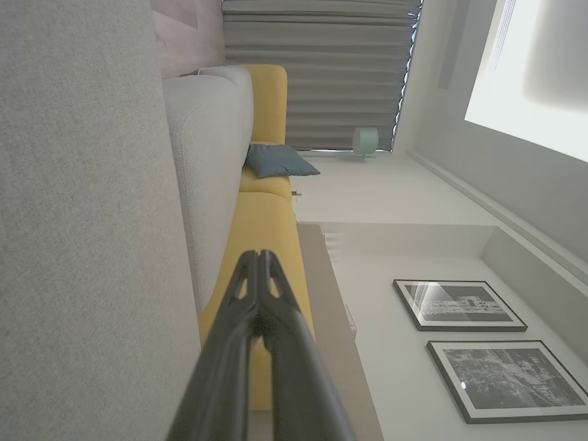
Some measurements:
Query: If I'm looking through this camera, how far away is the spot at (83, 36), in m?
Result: 0.194 m
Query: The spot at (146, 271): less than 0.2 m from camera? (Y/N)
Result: N
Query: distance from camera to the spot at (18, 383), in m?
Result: 0.135 m
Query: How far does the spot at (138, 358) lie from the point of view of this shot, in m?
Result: 0.265 m
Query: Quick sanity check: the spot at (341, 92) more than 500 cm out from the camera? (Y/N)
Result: N
